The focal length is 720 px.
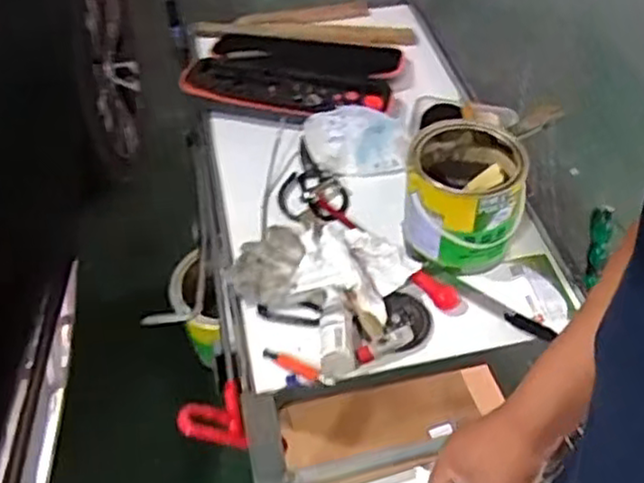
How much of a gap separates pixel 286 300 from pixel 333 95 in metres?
0.420

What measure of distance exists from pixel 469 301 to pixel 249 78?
0.559 m

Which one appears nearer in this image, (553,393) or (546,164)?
(553,393)

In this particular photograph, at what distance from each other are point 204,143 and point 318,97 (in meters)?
0.211

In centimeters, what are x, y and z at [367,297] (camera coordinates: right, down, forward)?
(6.0, 7.3, 94.5)

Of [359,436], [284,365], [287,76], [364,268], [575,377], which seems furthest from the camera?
[359,436]

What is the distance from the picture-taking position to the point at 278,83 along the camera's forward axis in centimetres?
121.2

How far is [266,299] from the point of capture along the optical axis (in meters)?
0.969

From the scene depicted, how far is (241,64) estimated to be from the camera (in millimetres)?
1302

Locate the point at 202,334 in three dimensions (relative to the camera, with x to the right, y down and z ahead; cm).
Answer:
(-18.5, 14.5, 113.9)

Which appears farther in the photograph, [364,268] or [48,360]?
[48,360]

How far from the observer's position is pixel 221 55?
51.94 inches

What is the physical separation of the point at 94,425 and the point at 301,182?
2.943 feet

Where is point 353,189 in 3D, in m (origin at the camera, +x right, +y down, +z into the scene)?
(0.050, -0.083, 1.135)

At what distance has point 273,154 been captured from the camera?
1202 mm

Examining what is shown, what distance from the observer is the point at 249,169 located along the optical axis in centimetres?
128.8

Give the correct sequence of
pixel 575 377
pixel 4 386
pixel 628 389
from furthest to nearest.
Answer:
pixel 4 386, pixel 575 377, pixel 628 389

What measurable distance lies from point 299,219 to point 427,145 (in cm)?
21.7

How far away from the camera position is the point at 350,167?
114.7 cm

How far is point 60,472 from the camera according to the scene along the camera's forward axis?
5.254 feet

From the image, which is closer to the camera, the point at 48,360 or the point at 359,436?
the point at 359,436

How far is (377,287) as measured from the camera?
38.03 inches

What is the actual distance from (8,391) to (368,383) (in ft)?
3.851
